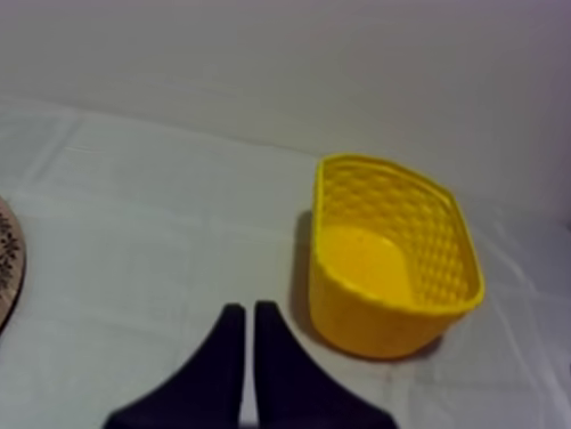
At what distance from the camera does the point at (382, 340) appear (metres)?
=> Estimated at 0.394 m.
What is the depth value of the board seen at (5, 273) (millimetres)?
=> Somewhere near 369 mm.
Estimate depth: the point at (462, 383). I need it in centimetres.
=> It's roughly 43.3 cm from the lens.
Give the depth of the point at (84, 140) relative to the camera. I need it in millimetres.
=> About 557 mm.
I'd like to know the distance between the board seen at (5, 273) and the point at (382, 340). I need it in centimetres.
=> My estimate is 37.0 cm.
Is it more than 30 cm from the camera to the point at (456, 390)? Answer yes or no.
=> Yes
